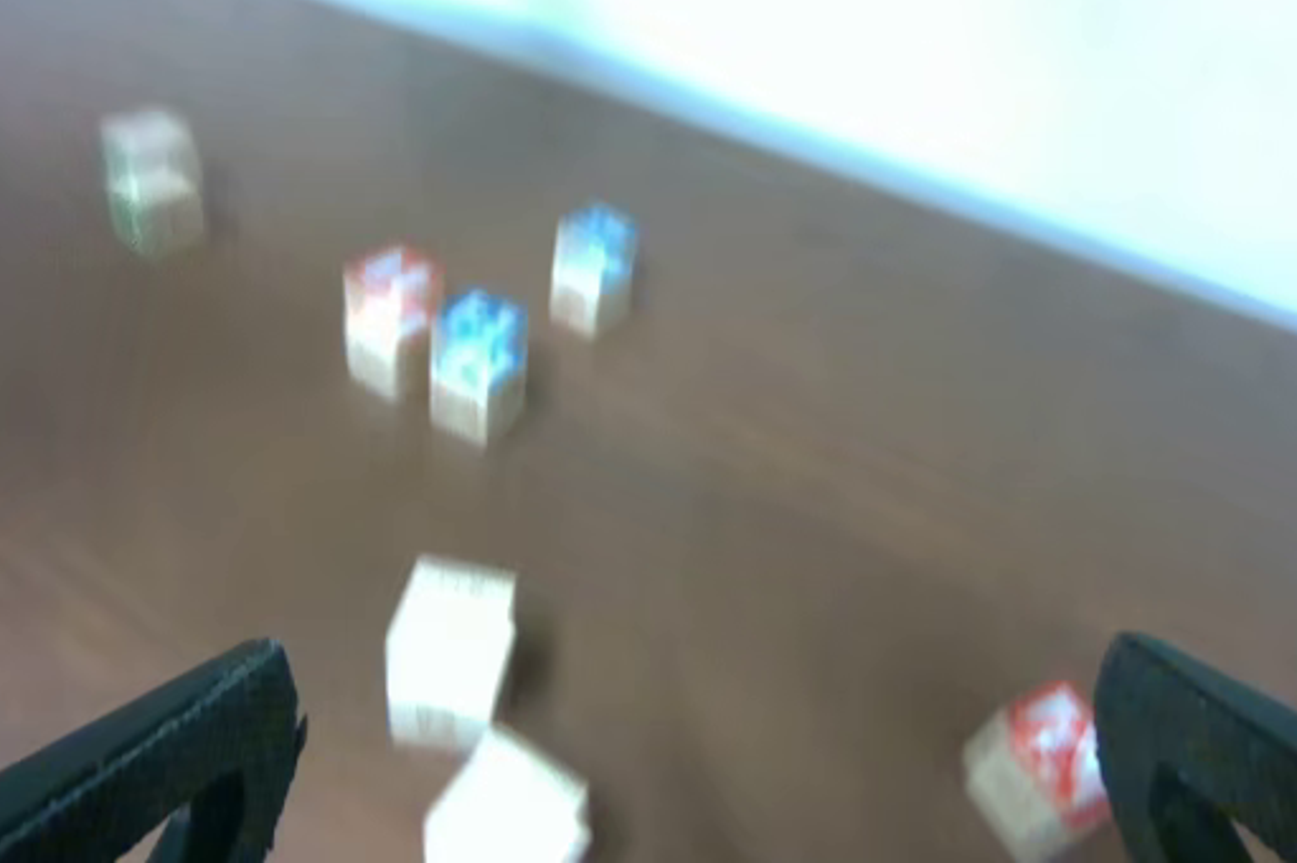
Operator: Please tell me the depth of the white block located at (450, 635) as seen from the camera. I need it in mm.
Robot: Approximately 234 mm.
Operator: Before the grasp: does the white block located at (450, 635) fit within a 70 mm grip aperture?
Robot: Yes.
